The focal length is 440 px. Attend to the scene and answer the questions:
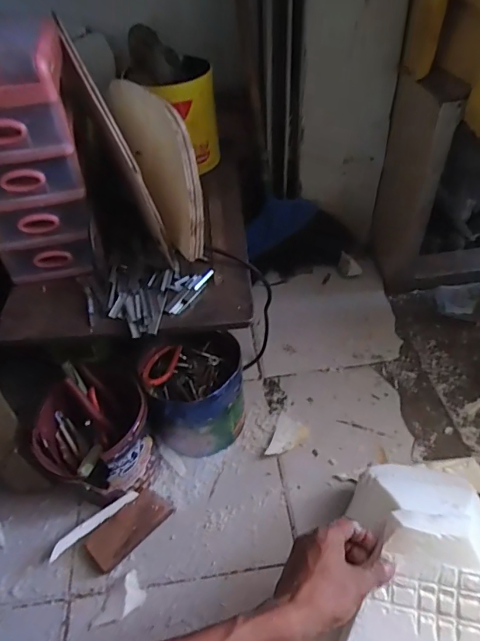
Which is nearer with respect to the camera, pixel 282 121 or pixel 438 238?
pixel 282 121

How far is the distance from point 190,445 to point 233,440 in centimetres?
7.4

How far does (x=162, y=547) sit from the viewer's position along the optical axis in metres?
0.598

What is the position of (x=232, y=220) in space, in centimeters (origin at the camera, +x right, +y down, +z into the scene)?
(-1.2, -15.8, 70.0)

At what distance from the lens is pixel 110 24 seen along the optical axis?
941 millimetres

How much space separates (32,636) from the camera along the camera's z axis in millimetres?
534

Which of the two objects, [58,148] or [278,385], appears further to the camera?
[278,385]

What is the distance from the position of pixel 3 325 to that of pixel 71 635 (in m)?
0.391

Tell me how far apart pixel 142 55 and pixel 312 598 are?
735 millimetres

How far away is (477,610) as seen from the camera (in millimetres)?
425

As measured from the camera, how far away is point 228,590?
1.845 ft

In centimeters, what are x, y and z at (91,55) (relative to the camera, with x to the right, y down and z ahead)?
(-25.5, -45.4, 76.0)

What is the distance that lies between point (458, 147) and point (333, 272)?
326 millimetres

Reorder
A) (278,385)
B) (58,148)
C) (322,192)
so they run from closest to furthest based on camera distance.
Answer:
(58,148) < (278,385) < (322,192)

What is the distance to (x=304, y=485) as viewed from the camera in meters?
0.647

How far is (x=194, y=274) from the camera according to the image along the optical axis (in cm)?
61.1

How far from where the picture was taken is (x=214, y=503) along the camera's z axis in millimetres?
639

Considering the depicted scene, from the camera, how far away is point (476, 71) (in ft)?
2.058

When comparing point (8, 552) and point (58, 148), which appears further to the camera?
point (8, 552)

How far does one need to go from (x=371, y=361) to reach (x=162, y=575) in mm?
477

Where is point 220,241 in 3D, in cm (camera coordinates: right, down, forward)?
(-2.9, -11.7, 66.2)

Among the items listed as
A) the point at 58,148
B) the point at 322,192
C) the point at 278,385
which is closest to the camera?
the point at 58,148

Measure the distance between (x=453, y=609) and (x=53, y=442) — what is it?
0.494 m
